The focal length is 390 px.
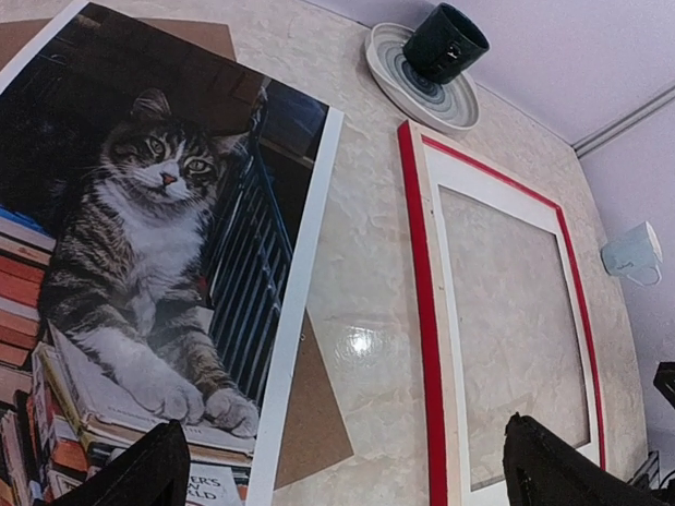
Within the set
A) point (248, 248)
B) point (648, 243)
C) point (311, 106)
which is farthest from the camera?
point (648, 243)

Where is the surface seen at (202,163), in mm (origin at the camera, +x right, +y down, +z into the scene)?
(-100, -67, 269)

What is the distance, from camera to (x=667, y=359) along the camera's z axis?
57.3 centimetres

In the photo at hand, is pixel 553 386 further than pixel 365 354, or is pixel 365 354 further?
pixel 553 386

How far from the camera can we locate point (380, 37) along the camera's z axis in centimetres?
45.5

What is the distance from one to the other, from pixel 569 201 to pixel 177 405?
700 millimetres

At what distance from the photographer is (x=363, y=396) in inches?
10.63

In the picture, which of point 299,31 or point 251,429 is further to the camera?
point 299,31

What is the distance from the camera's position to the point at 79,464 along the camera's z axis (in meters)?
0.157

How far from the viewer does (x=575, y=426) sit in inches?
15.52

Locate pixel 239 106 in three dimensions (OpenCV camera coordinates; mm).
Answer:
(-83, -125, 305)

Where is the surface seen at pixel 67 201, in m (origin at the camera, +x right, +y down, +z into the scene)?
(-0.176, -0.034, 0.207)

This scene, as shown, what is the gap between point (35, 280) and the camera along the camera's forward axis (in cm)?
18.1

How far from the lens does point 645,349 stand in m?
0.625

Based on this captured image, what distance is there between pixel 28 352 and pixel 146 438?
15.5cm

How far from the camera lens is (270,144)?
30.7 centimetres

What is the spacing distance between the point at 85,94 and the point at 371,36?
32.9 cm

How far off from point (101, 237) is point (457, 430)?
298mm

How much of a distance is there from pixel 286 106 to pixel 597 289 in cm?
58.0

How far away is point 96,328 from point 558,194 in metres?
0.691

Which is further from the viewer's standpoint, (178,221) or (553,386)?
(553,386)

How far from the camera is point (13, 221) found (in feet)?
0.599

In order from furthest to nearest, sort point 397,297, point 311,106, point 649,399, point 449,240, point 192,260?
1. point 649,399
2. point 449,240
3. point 311,106
4. point 397,297
5. point 192,260
